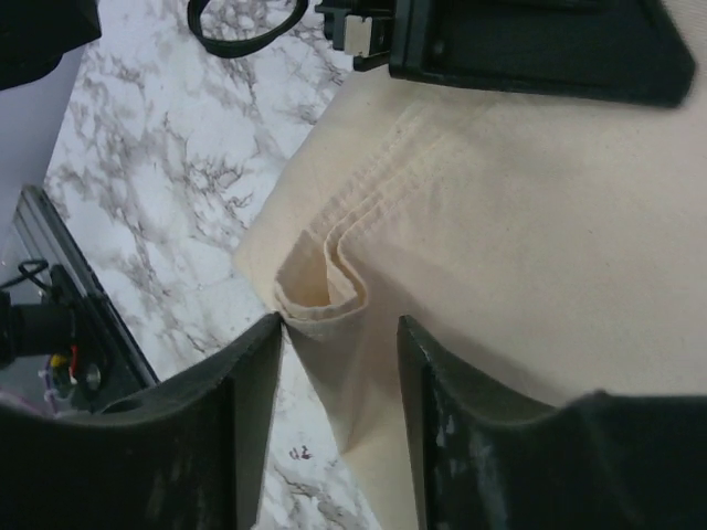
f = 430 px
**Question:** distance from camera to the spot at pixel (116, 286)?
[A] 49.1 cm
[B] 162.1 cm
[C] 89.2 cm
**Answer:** [A] 49.1 cm

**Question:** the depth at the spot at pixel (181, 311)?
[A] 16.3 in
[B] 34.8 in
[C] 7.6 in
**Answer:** [A] 16.3 in

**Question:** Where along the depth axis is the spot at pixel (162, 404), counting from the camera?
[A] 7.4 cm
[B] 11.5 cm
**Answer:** [A] 7.4 cm

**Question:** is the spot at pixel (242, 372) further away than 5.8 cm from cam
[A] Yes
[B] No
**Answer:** [A] Yes

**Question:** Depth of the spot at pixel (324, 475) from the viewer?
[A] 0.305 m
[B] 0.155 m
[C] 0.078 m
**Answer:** [A] 0.305 m

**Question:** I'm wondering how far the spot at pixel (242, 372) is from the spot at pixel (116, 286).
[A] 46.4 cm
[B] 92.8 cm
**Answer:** [A] 46.4 cm

